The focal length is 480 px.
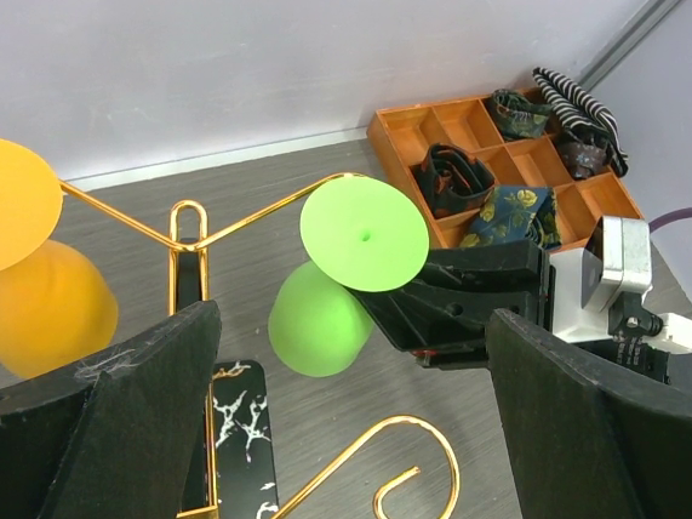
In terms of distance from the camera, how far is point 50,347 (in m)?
0.29

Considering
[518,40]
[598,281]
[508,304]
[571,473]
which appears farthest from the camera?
[518,40]

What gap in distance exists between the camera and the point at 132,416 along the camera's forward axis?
9.4 centimetres

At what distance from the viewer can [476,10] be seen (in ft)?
1.82

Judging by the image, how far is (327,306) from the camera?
0.32m

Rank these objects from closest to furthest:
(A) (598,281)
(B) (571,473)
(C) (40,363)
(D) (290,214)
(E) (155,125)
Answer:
(B) (571,473)
(A) (598,281)
(C) (40,363)
(E) (155,125)
(D) (290,214)

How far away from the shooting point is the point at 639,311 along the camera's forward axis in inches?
9.08

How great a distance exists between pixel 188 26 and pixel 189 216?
0.20m

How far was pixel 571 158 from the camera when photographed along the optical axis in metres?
0.67

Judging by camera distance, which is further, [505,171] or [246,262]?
[505,171]

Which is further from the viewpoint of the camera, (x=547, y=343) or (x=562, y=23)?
(x=562, y=23)

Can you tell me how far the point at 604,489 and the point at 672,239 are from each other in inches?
33.19

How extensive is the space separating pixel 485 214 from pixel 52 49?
1.579 ft

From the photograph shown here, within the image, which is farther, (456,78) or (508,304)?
(456,78)

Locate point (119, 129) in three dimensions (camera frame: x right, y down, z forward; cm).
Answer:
(-23.8, -13.7, 50.1)

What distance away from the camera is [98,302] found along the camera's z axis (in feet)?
1.04

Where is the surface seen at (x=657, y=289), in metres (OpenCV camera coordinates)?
(0.476, 0.046, 0.706)

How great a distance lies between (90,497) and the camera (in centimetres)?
7.9

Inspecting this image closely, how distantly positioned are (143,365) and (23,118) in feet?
1.49

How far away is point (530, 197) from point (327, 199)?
393mm

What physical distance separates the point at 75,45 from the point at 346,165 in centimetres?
33.2

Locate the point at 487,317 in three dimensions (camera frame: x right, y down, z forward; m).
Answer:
(0.080, 0.033, 0.267)

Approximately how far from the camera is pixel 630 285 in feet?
0.76
